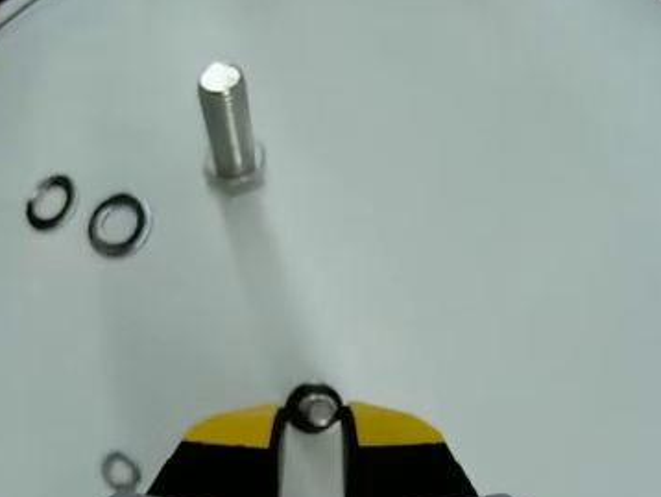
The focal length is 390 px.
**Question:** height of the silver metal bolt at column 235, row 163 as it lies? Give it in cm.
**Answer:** 6.7 cm

